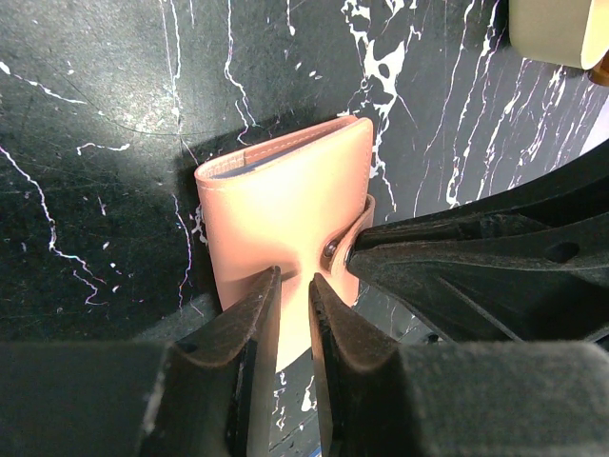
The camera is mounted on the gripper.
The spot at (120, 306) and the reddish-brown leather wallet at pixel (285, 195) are 6.6 cm apart.
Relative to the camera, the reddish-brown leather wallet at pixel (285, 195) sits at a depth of 12.8 cm.
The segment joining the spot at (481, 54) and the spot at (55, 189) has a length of 22.2 cm.
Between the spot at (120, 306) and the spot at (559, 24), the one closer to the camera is the spot at (120, 306).
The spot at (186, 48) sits 10.1 cm from the camera.
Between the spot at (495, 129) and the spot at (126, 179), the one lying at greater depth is the spot at (495, 129).
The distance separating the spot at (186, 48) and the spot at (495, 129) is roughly 24.9 cm.
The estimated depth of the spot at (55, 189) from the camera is 9.5 cm.
